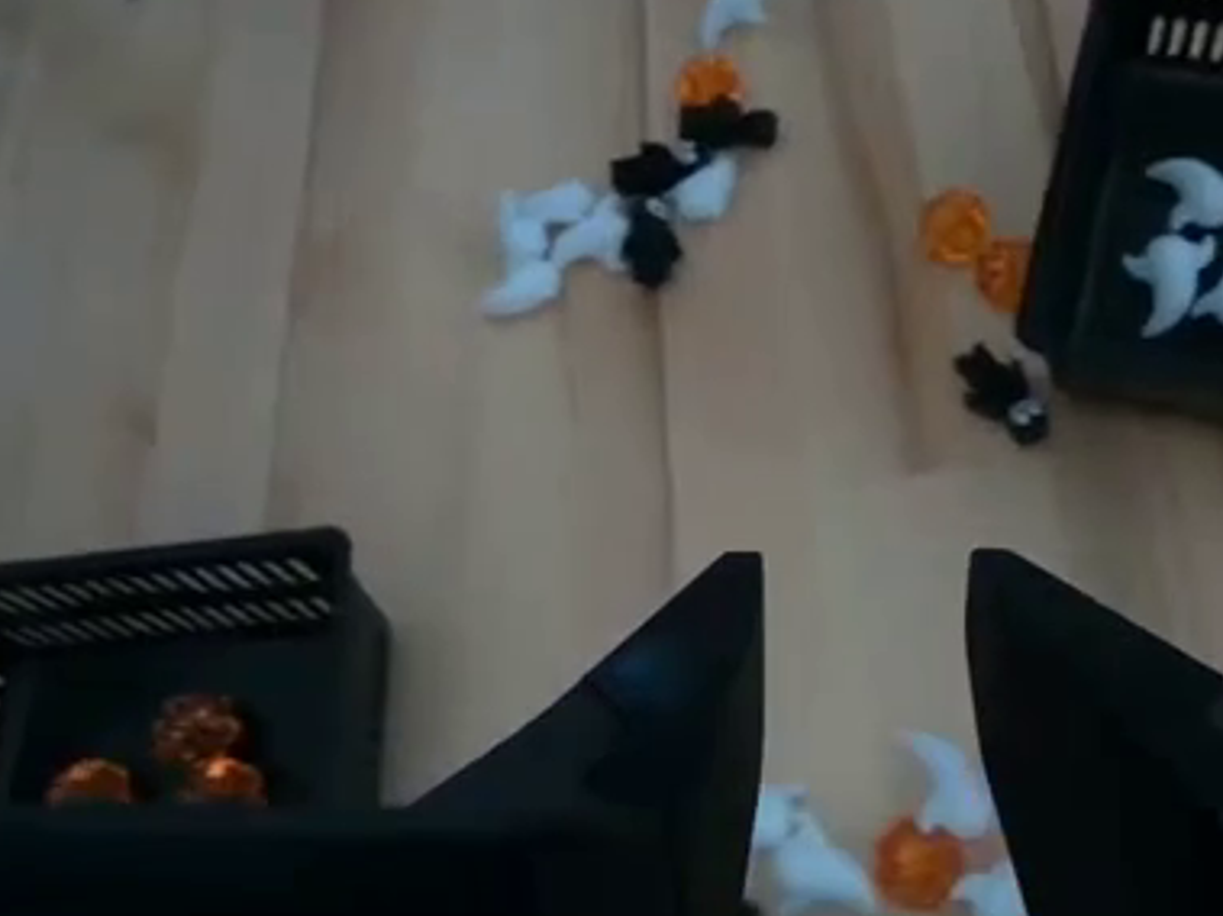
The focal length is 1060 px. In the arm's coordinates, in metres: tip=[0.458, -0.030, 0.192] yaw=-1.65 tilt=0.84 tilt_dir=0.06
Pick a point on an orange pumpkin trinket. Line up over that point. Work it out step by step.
Orange pumpkin trinket: pixel (921, 859)
Spot straight below the gripper: (917, 809)
Offset right in the image ≈ 0.000 m
Offset up in the image ≈ -0.012 m
Image right, in the arm's axes = (cos(yaw), sin(yaw)) = (cos(-1.65), sin(-1.65)) = (-0.079, -0.997)
Image up, in the arm's axes = (-sin(yaw), cos(yaw)) = (0.997, -0.079)
Move = offset right * image right + offset up * image up = 0.000 * (-0.079, -0.997) + (-0.012) * (0.997, -0.079) = (-0.012, 0.001) m
Goal = tip + move = (0.458, -0.030) + (-0.012, 0.001) = (0.446, -0.029) m
Length of the move = sqrt((-0.012)^2 + 0.001^2) = 0.012 m
Already lined up (within 0.02 m)? 0.012 < 0.02, so yes
